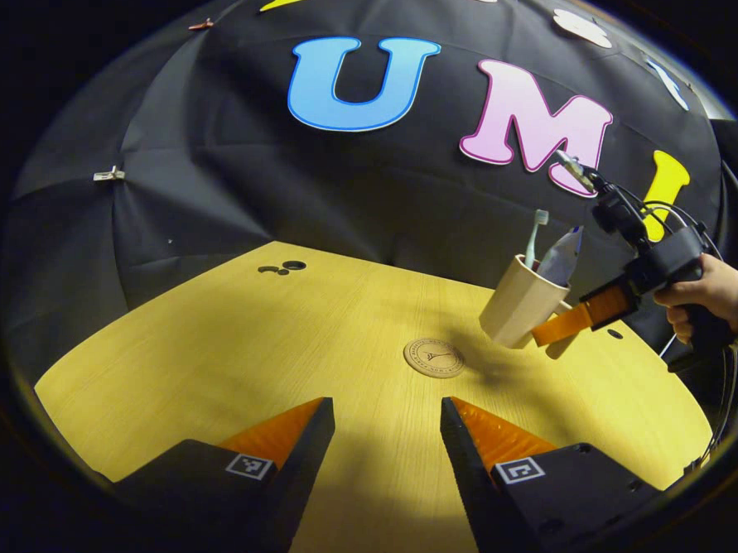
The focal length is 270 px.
[request] Would you say pixel (480, 377) is behind pixel (323, 262), depth-wise, from the camera's view?
[reply] no
[request] What's the distance to pixel (203, 139) from the camera position?
[reply] 20.0 in
[request] How far back from the lens is pixel (516, 414)?
[reply] 9.5 in
[request] Length of the straight line joining pixel (203, 139) and pixel (323, 262)?
[reply] 20.4 in
[request] From the camera, how far is pixel (455, 213)?
[reply] 22.0 in
[request] depth of pixel (388, 294)
[reply] 20.9 in
[request] In this picture, how far from the camera is pixel (306, 348)?
[reply] 13.0 in
